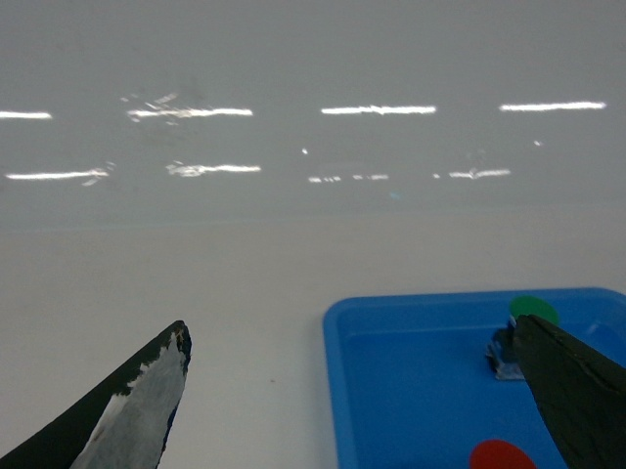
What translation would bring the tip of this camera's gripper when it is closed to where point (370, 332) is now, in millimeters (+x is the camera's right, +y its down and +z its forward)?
(41, 65, 296)

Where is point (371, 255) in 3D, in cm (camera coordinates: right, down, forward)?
(6.6, 1.3, 51.6)

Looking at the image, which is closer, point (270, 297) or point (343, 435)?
point (343, 435)

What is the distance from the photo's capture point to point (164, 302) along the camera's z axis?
437 millimetres

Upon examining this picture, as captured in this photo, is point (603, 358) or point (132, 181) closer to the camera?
point (603, 358)

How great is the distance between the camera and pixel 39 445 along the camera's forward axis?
0.063 m

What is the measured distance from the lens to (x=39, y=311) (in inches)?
16.59

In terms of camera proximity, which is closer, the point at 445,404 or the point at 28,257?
the point at 445,404

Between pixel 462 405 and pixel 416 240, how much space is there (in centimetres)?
25.9

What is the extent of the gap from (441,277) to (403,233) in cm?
10.6

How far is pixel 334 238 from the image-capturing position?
0.547 m

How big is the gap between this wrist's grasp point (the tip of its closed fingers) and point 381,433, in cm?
24.9

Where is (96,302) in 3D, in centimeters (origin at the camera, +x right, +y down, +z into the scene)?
(-24.7, 6.3, 43.5)

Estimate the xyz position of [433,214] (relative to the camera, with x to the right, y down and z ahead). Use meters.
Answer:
(0.176, -0.049, 0.614)

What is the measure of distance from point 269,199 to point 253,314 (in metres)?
0.217

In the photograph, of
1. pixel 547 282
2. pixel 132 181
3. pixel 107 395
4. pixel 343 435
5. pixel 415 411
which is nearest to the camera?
pixel 107 395

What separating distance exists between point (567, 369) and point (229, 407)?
0.985ft

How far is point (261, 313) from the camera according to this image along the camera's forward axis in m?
0.424

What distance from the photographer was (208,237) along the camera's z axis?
0.545 metres

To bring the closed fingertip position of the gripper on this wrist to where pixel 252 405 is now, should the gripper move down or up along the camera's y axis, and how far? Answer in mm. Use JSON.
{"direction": "down", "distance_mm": 112}

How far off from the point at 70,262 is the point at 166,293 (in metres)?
0.148

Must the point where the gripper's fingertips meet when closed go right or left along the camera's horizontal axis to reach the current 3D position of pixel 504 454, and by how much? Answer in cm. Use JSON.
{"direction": "right", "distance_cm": 9.7}

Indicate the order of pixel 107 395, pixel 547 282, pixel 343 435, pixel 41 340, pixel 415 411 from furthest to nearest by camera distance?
1. pixel 547 282
2. pixel 41 340
3. pixel 415 411
4. pixel 343 435
5. pixel 107 395

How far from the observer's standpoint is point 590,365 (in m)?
0.078

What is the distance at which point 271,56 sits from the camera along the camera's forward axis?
533 mm

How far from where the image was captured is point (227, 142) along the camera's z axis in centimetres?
55.8

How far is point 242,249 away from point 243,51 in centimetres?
26.7
